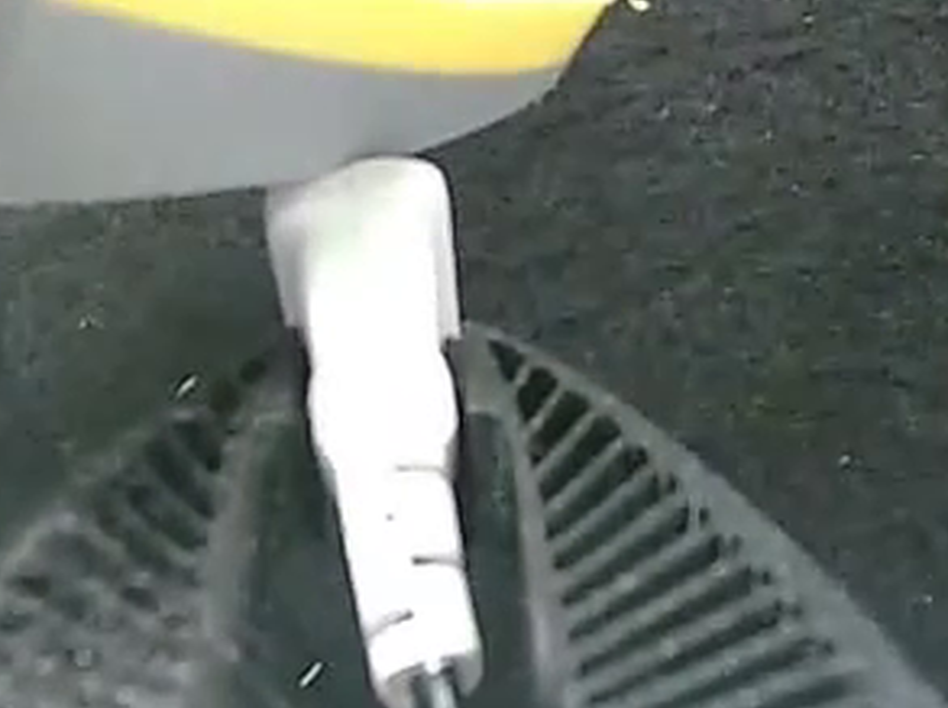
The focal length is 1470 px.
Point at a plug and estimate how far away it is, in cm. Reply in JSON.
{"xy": [363, 269], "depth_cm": 12.0}
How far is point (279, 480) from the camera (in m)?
0.11
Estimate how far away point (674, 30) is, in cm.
21.7
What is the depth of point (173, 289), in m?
0.20
